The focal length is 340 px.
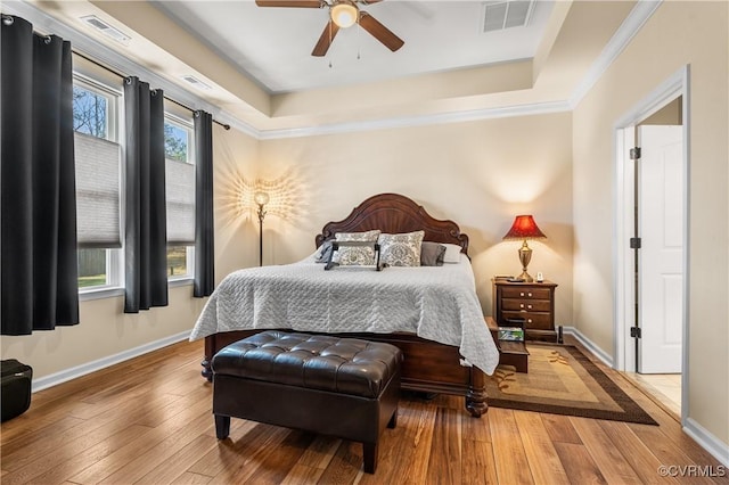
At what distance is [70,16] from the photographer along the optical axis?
2436 millimetres

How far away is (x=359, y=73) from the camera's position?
388 centimetres

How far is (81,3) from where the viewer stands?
91.2 inches

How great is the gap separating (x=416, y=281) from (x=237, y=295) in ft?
4.40

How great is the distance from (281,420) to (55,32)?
3157 millimetres

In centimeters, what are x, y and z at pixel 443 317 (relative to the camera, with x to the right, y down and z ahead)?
(50, 47, 214)

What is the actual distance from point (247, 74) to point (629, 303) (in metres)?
4.41

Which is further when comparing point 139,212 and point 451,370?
point 139,212

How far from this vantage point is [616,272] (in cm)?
280

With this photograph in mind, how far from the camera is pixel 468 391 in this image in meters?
2.12

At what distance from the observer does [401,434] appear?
1904 millimetres

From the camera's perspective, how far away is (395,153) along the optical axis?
452 centimetres

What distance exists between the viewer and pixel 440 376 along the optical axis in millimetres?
2180

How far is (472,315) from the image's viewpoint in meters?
2.09

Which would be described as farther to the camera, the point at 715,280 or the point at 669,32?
the point at 669,32

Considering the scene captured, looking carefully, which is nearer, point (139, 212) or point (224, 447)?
point (224, 447)

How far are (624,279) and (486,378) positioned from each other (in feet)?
4.53

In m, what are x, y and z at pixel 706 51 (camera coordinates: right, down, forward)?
(1.80, -1.00, 1.79)

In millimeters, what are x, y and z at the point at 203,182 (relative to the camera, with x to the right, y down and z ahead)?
(-1816, -674, 3848)

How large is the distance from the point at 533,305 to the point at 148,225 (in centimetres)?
381

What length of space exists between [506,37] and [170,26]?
2997 mm

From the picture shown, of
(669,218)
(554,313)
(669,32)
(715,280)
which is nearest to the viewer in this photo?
(715,280)

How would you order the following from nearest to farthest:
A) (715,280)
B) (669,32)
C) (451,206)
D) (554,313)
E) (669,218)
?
1. (715,280)
2. (669,32)
3. (669,218)
4. (554,313)
5. (451,206)
